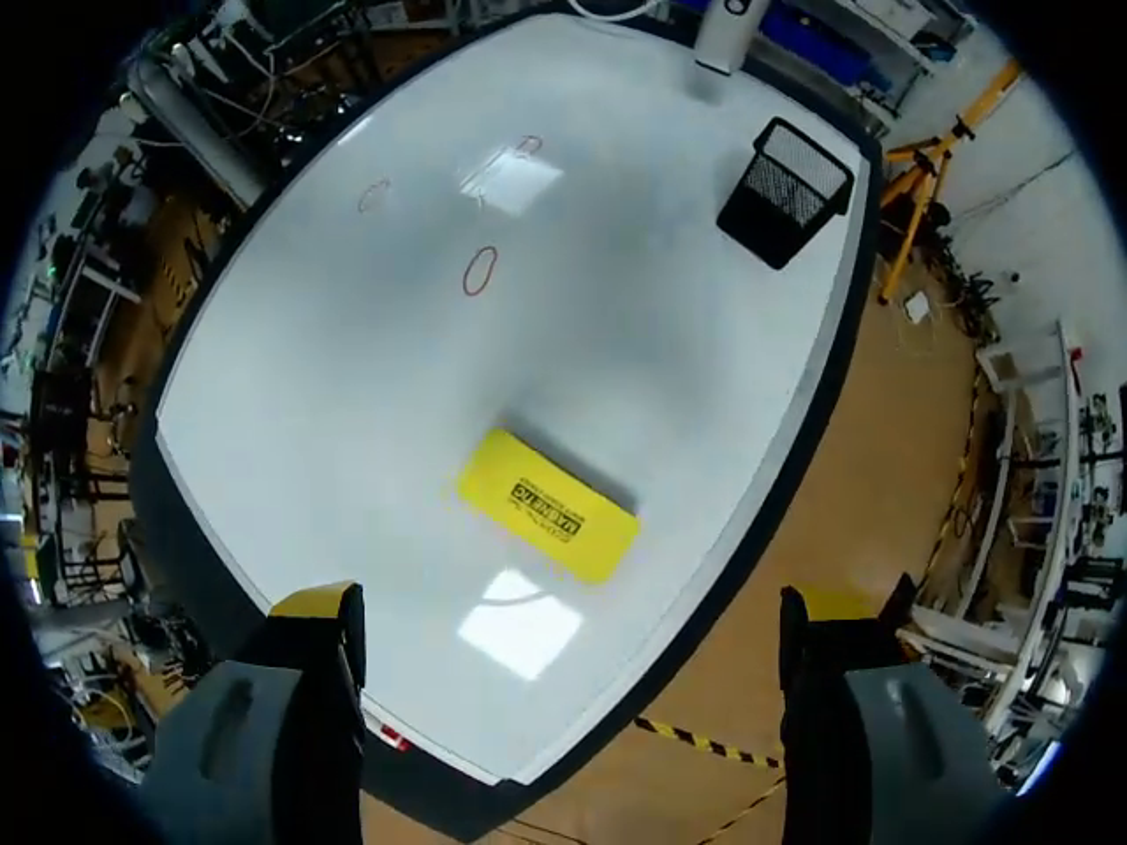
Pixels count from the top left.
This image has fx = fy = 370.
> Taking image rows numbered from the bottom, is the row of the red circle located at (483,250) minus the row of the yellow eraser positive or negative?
Positive
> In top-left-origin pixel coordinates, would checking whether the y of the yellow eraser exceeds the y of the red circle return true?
Yes
